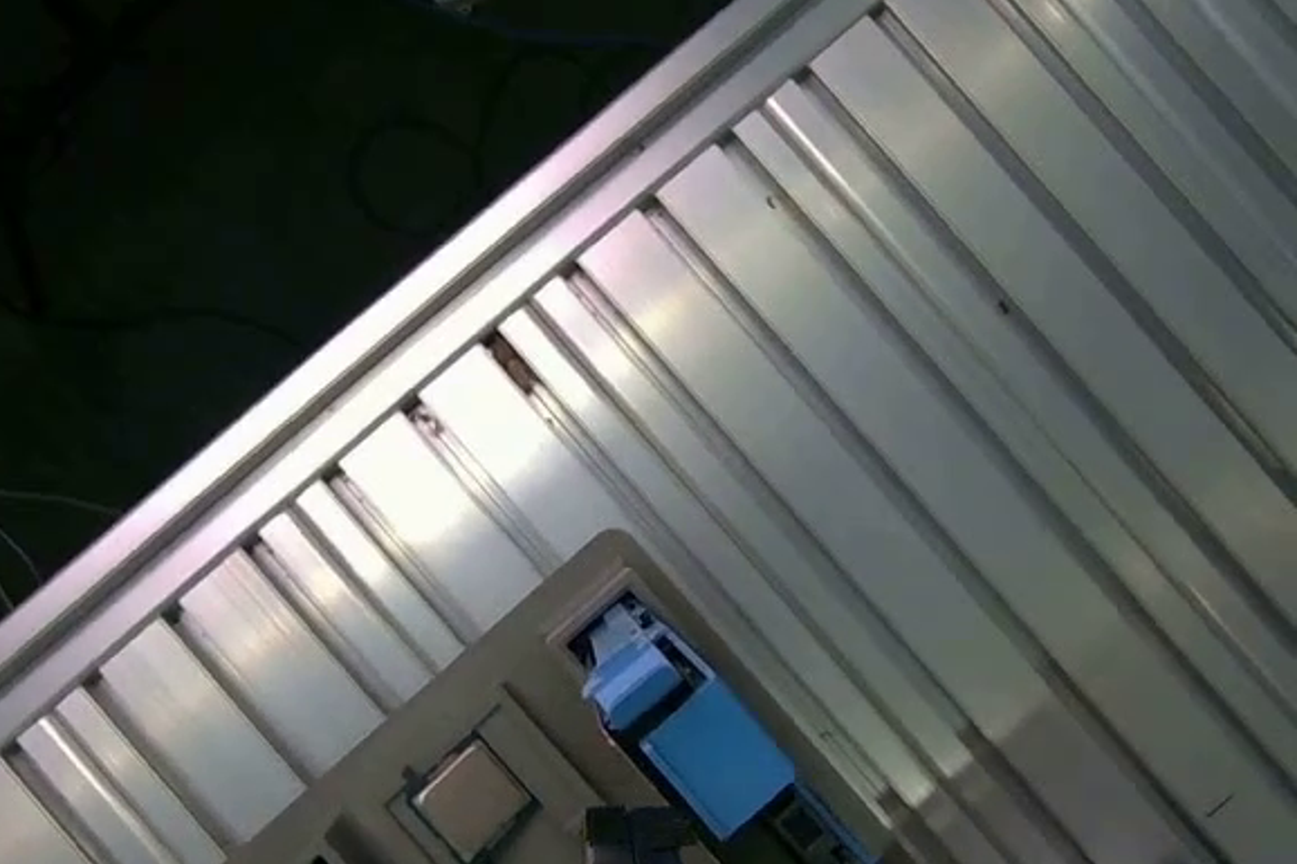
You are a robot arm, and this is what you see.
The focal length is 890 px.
### How wide does the hand have to open to take the small square processor chip at 470,802?
A. 0.009 m
B. 0.018 m
C. 0.034 m
C

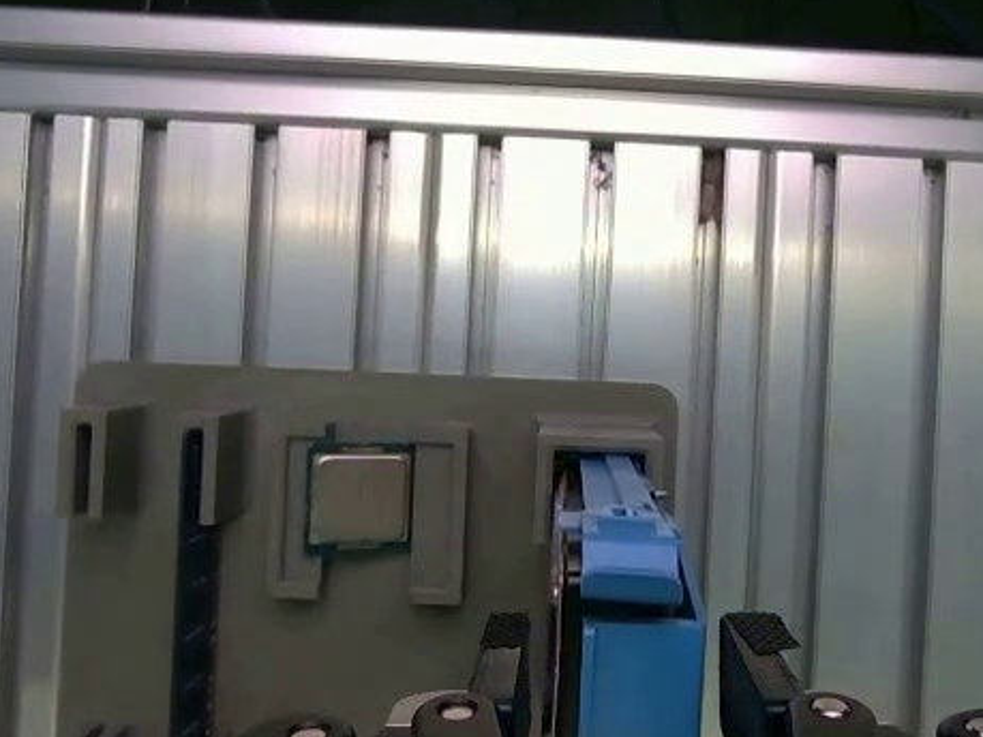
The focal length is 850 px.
### How wide does the hand have to open to take the small square silver chip at 360,498?
A. 0.015 m
B. 0.067 m
C. 0.032 m
C

